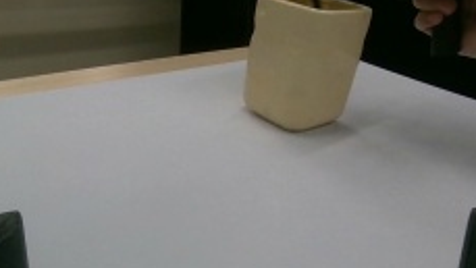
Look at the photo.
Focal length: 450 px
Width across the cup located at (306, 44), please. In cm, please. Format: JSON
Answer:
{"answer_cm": 9.9}
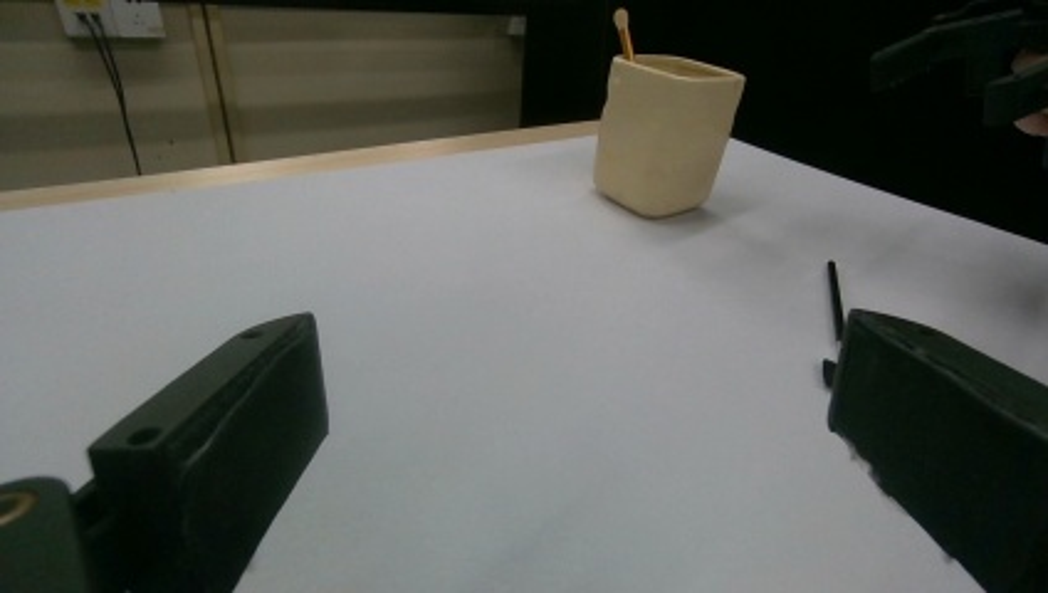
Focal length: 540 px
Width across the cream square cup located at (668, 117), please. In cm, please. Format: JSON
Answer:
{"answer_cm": 9.7}
